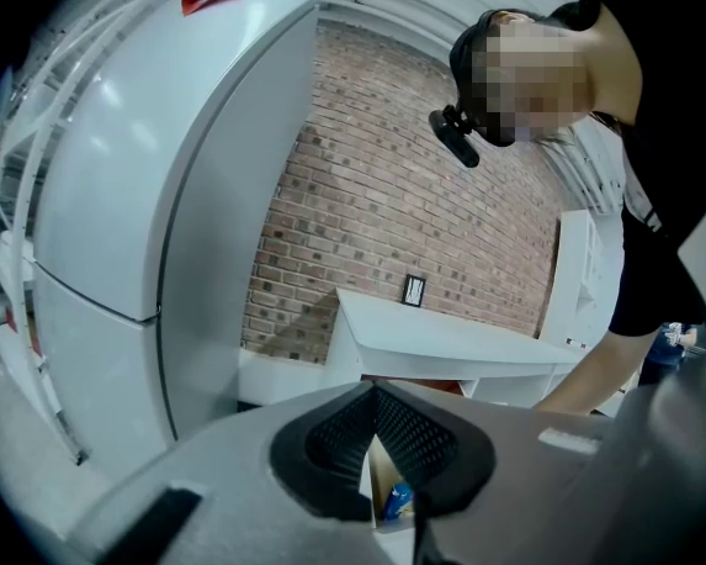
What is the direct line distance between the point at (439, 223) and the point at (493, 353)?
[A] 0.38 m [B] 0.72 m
B
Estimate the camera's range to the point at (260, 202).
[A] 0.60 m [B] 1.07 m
A
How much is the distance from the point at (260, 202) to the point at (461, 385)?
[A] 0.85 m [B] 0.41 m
A
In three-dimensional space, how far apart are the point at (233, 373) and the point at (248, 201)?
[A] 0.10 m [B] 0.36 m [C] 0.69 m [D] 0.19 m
C
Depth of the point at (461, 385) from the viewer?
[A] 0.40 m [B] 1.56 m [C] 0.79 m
A
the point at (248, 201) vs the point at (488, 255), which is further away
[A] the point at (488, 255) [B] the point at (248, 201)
A
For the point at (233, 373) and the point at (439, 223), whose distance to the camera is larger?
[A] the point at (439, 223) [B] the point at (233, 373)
A
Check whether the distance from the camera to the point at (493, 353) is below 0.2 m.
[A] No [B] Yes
A
